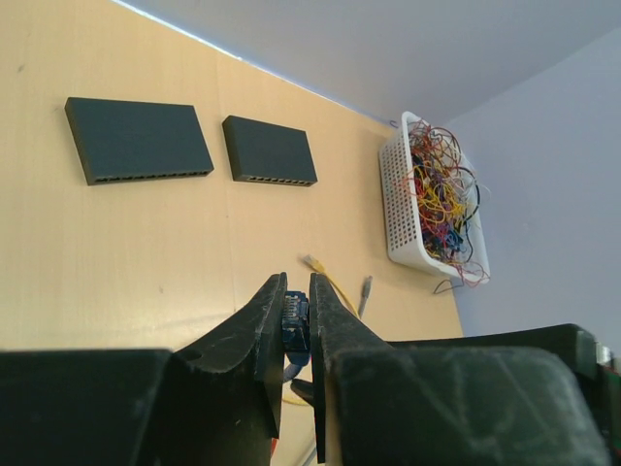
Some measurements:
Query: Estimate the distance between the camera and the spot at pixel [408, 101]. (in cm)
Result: 87.5 centimeters
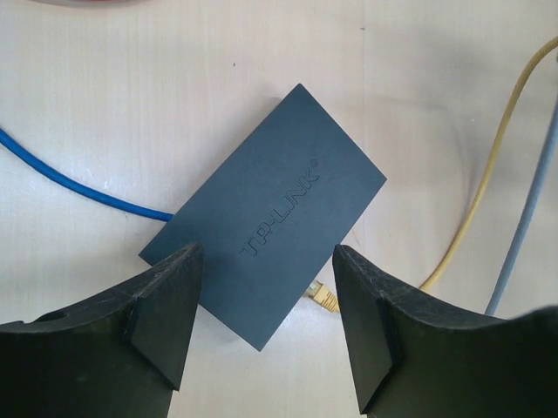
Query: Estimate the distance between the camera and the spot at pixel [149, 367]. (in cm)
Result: 9.2 centimeters
